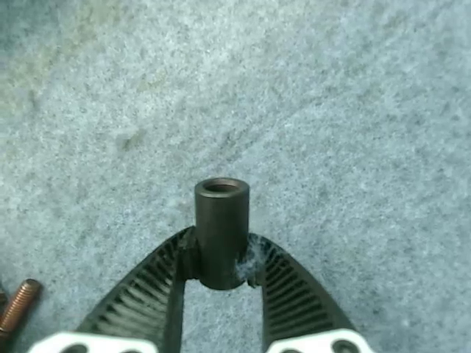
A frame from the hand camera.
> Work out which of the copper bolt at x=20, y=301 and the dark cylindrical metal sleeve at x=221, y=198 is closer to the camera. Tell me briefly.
The dark cylindrical metal sleeve.
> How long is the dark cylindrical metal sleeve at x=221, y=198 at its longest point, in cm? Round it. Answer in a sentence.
I make the dark cylindrical metal sleeve at x=221, y=198 about 4 cm.
